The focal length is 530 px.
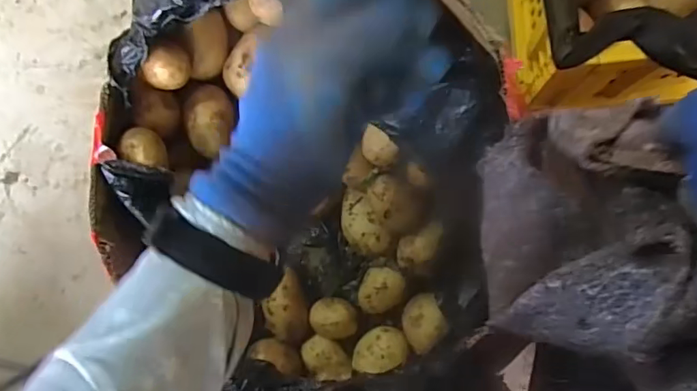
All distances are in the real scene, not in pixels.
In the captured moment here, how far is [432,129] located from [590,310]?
22.9cm

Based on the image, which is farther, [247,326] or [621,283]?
[621,283]

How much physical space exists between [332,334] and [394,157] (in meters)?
0.221

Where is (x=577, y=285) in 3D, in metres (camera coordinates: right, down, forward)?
(0.146, 0.057, 0.336)

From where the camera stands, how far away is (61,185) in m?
0.740

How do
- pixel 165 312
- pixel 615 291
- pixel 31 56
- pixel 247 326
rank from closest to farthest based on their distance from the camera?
pixel 165 312, pixel 247 326, pixel 615 291, pixel 31 56

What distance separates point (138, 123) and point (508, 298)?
1.376 ft

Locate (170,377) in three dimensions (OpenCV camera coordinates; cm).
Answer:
(-8.3, 8.5, 24.6)

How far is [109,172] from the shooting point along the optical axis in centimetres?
53.2

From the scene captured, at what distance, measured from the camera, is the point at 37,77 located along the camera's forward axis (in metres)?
0.737

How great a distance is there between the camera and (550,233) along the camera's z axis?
351mm

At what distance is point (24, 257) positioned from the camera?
73.7 cm

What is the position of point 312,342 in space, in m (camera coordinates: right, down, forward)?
(-0.043, 0.178, 0.638)

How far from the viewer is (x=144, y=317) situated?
239 millimetres

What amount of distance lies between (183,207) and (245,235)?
32 millimetres

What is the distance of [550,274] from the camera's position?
13.47 inches

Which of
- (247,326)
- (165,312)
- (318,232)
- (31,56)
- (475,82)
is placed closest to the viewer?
(165,312)

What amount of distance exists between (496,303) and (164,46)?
424 mm

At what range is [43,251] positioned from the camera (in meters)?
0.743

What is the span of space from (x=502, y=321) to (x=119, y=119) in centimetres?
42.7

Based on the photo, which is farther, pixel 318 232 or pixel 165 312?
pixel 318 232

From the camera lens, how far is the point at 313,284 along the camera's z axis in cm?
65.8

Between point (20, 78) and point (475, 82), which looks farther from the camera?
point (20, 78)
